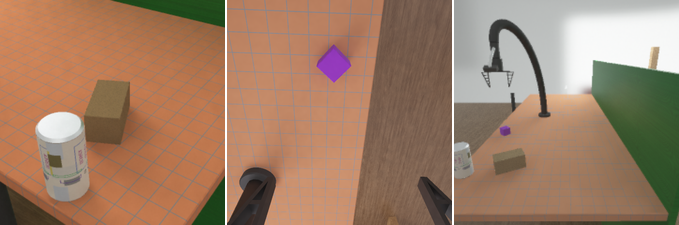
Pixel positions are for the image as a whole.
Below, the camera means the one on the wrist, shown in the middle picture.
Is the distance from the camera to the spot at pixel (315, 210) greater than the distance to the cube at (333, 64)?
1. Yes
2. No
1.
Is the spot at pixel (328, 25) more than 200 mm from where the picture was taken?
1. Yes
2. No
1.
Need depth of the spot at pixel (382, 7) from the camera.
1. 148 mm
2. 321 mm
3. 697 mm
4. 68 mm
2.
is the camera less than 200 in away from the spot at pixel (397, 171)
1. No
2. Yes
2.
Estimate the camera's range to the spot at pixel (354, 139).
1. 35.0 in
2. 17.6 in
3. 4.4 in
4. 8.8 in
2.
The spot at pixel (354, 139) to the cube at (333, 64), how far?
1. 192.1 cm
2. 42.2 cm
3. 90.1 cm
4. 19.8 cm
4.
